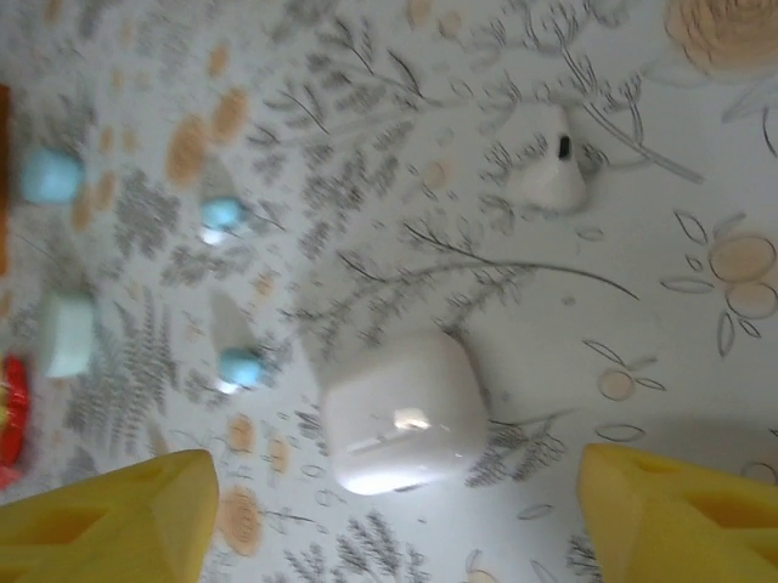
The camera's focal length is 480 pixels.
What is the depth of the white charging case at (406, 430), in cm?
14.5
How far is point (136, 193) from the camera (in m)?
0.303
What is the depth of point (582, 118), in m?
0.137
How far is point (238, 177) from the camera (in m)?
0.237
